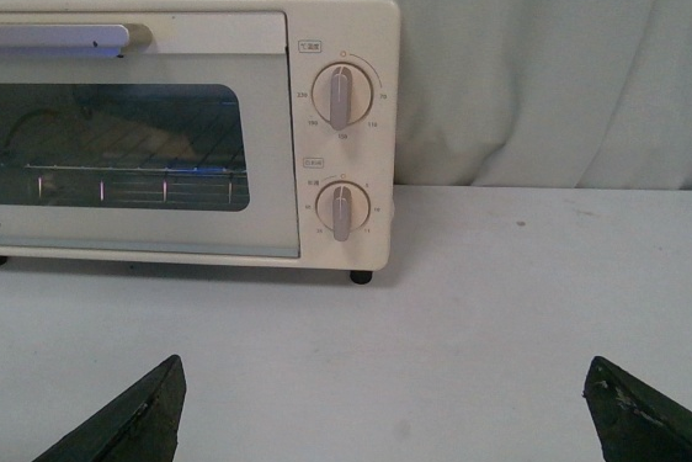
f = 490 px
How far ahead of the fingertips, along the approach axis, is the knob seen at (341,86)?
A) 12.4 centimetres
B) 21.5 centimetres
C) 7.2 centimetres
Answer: B)
